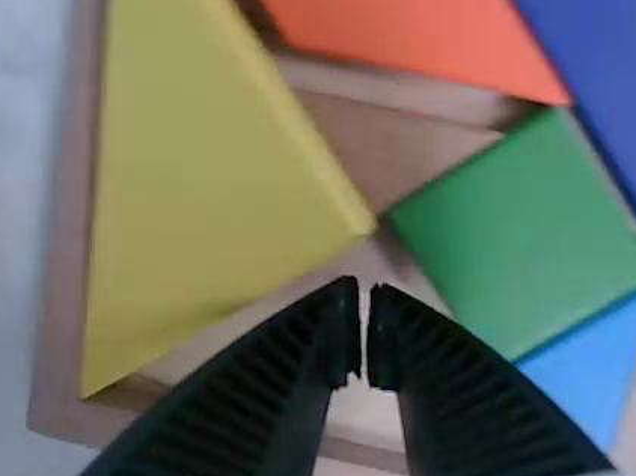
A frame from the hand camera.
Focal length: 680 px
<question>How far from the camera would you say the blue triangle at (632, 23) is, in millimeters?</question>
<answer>117</answer>
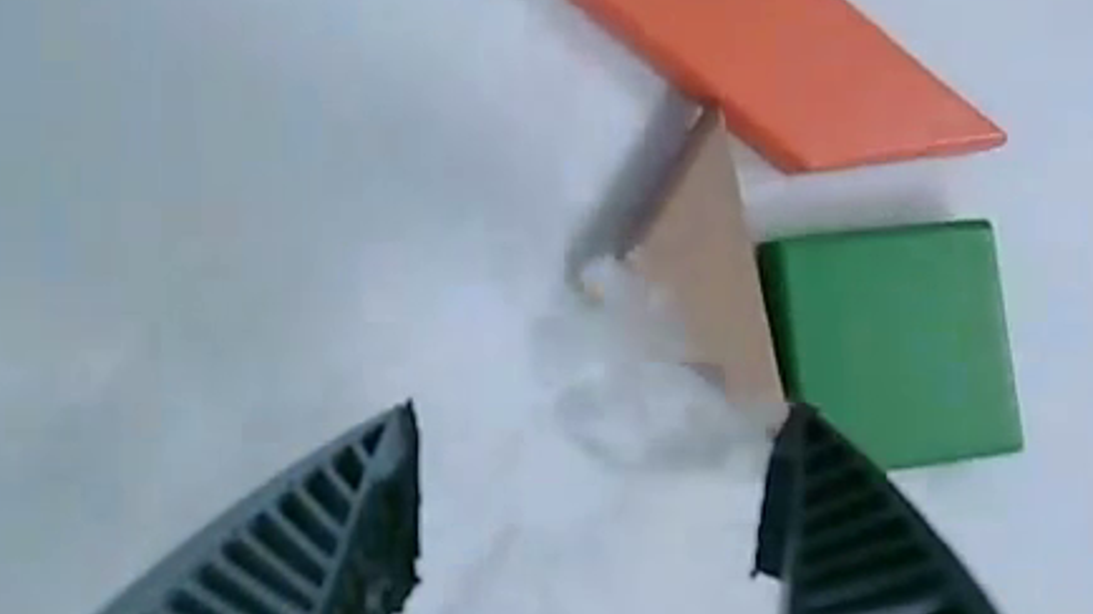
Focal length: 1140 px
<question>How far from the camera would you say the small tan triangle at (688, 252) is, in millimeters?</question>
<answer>177</answer>
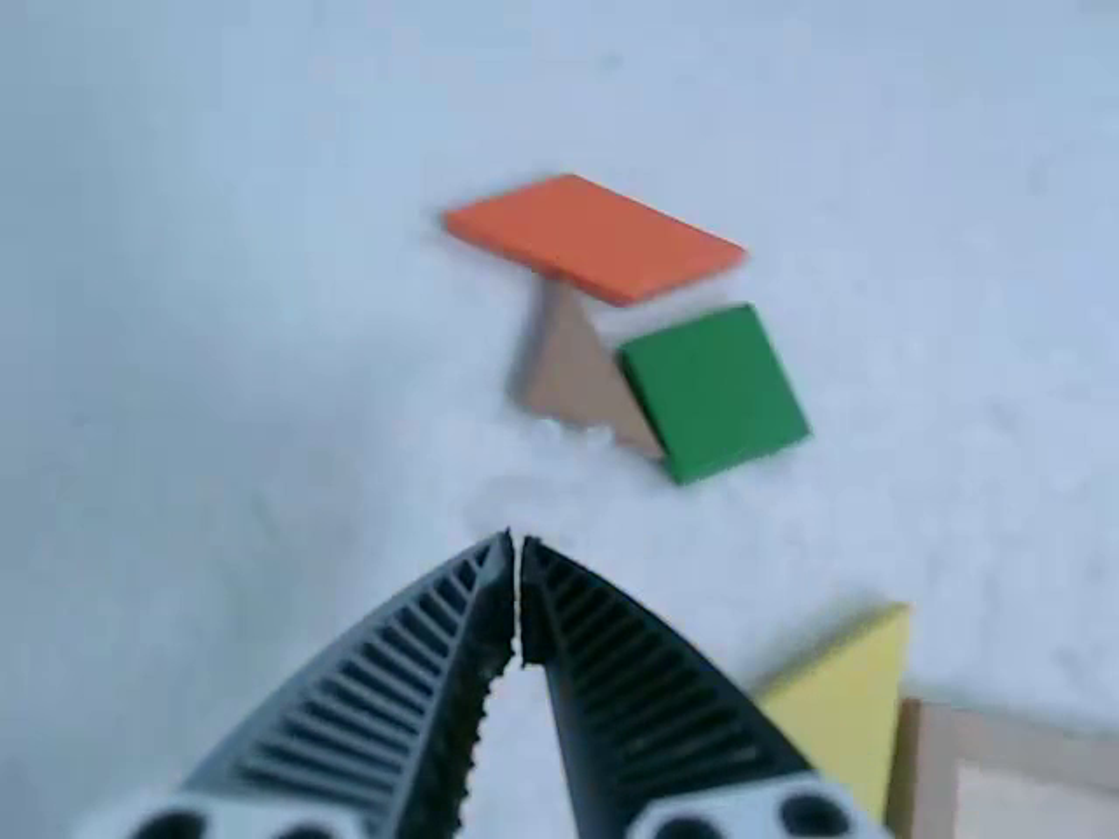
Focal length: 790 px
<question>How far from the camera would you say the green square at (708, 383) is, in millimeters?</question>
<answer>188</answer>
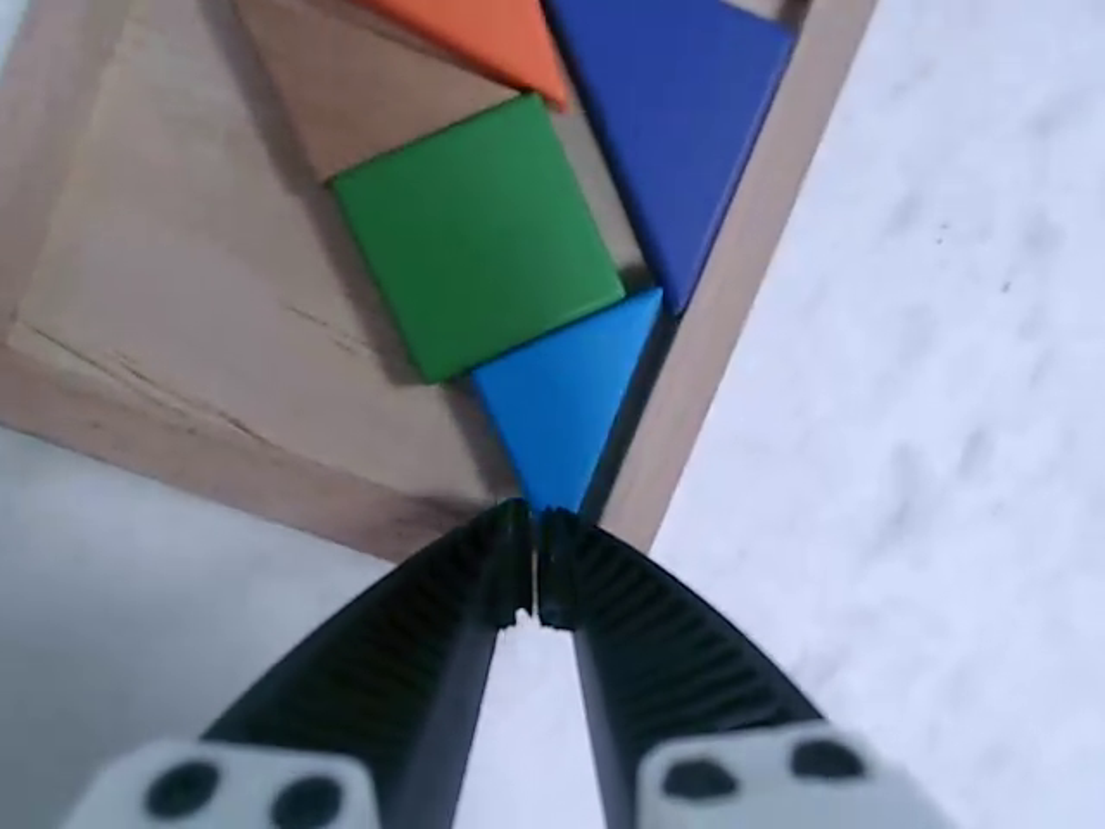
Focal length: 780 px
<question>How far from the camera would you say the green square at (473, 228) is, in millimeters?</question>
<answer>122</answer>
